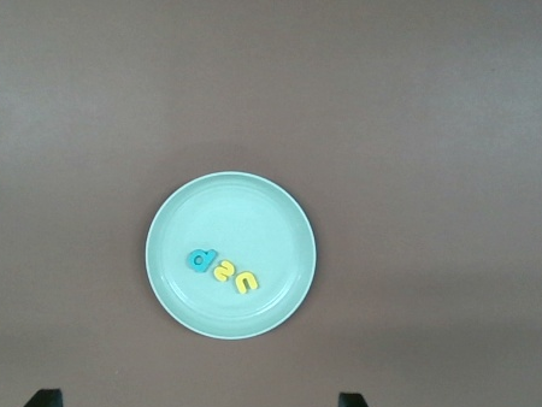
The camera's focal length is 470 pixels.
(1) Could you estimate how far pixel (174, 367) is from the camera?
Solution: I'd estimate 570 mm.
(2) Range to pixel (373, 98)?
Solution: Its depth is about 562 mm.
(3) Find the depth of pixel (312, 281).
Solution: Roughly 571 mm.
